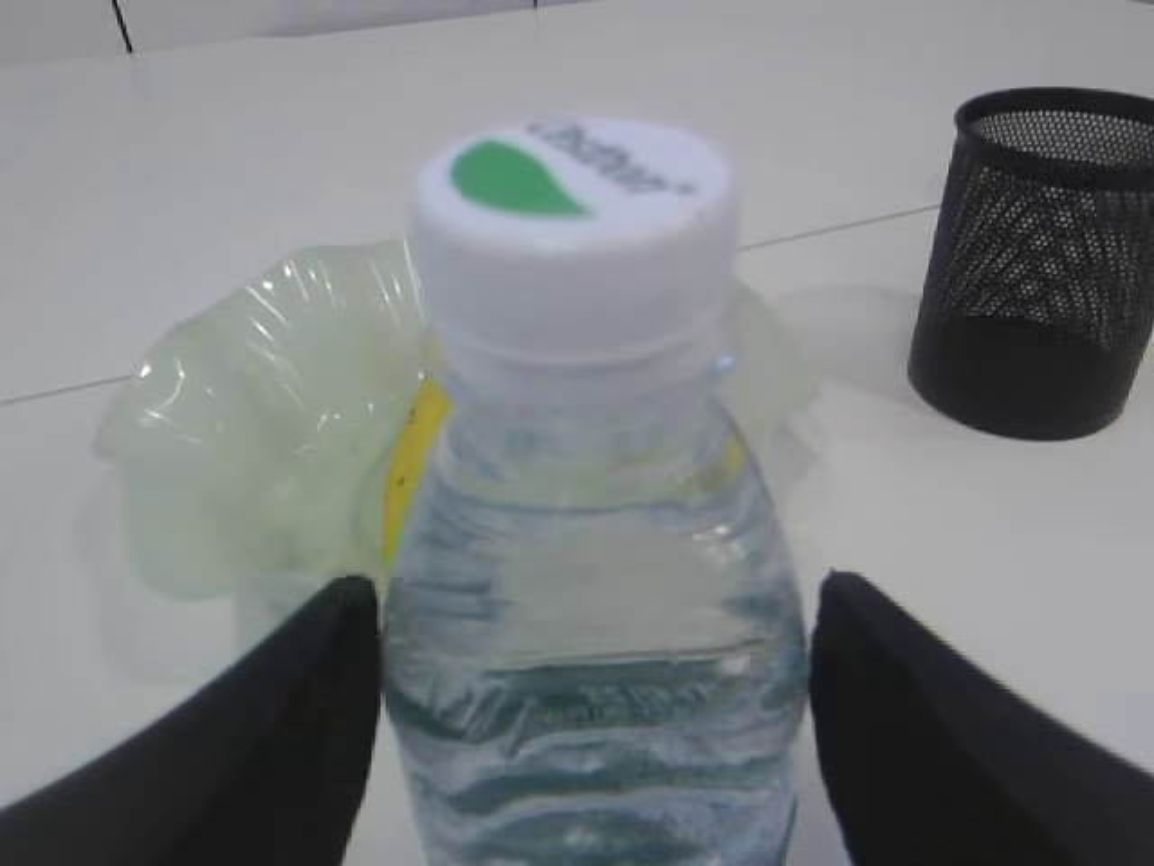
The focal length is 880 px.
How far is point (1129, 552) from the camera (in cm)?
28.3
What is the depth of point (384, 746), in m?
0.236
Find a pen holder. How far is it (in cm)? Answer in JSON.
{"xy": [1055, 269], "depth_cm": 29.4}
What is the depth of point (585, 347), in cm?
8.0
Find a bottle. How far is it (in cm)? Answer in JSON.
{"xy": [579, 269], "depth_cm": 7.5}
